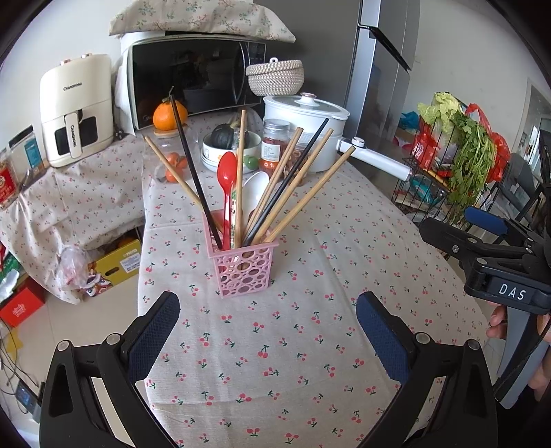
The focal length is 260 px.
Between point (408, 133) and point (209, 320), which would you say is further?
point (408, 133)

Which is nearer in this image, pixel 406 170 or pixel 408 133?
pixel 406 170

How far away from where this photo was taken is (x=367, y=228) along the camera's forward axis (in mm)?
421

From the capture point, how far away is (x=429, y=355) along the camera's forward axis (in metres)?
0.047

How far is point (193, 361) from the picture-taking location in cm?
21.3

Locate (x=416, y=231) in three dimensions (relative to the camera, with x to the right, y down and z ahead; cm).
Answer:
(35.9, -0.4, 42.8)

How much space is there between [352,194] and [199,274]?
1.353 feet

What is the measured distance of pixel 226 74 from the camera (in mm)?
517

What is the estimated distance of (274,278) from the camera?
1.045 ft

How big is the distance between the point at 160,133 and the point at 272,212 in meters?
0.357

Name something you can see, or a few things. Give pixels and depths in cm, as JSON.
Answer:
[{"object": "white spoon", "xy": [255, 193], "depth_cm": 26.4}, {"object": "counter", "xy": [310, 345], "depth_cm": 24.4}, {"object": "red spoon", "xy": [226, 179], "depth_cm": 24.8}, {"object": "pink holder", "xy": [243, 269], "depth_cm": 25.2}]

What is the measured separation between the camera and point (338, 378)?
0.685 feet

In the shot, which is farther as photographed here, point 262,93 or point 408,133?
point 408,133

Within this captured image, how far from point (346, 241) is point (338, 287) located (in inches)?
4.40

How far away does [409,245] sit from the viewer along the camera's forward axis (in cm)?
39.3

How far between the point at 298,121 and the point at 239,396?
520 millimetres

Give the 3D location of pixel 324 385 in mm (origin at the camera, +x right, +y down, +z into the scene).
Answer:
(68, 186, 203)

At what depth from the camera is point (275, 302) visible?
0.288m
